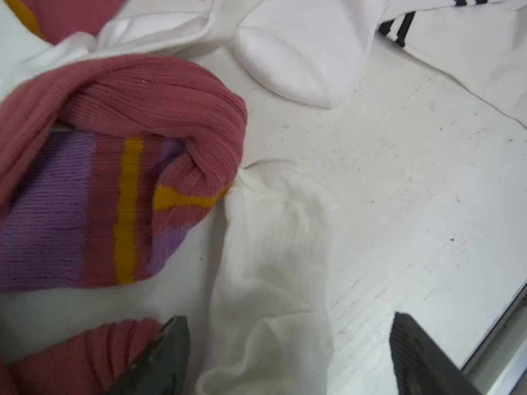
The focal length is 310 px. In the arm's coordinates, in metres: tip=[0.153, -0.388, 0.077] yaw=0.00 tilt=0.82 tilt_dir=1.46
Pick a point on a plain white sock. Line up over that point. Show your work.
Plain white sock: at (275, 267)
Spot straight below the gripper: (279, 313)
Offset right in the image ≈ -0.001 m
Offset up in the image ≈ 0.019 m
Image right, in the arm's axes = (cos(yaw), sin(yaw)) = (cos(0.00), sin(0.00)) = (1.000, 0.000)
Image up, in the arm's axes = (-sin(yaw), cos(yaw)) = (0.000, 1.000)
Move = offset right × image right + offset up × image up = -0.001 × (1.000, 0.000) + 0.019 × (0.000, 1.000) = (-0.001, 0.019) m
Target = tip + move = (0.153, -0.388) + (-0.001, 0.019) = (0.152, -0.369) m
Length of the move = √((-0.001)² + 0.019²) = 0.019 m
Lined up to begin with (within 0.02 m)? 0.019 < 0.02, so yes
